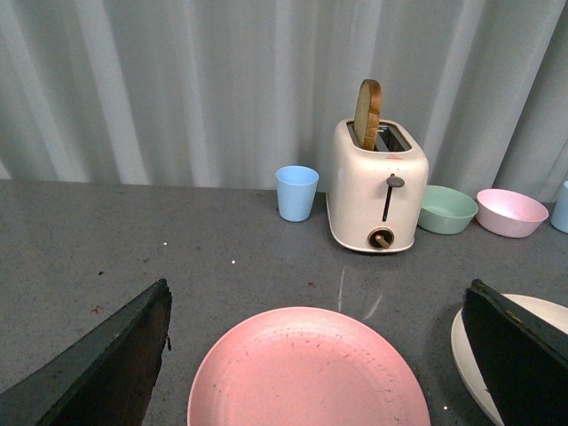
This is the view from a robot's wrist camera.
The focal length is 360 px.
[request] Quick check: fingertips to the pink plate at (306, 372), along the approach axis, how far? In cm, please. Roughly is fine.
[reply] approx. 18 cm
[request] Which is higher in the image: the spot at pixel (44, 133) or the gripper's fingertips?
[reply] the spot at pixel (44, 133)
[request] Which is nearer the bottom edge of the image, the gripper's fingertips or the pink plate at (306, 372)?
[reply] the pink plate at (306, 372)
